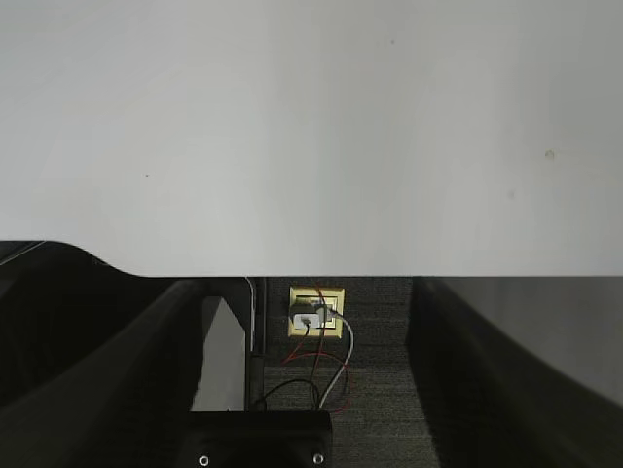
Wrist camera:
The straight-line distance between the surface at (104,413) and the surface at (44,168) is 12in.
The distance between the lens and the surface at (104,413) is 3in.
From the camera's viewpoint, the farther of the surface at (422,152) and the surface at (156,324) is the surface at (422,152).
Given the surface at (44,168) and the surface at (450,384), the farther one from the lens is the surface at (44,168).
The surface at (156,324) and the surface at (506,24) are 13in apart.
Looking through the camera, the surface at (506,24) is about 13in away.
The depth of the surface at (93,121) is 13in.
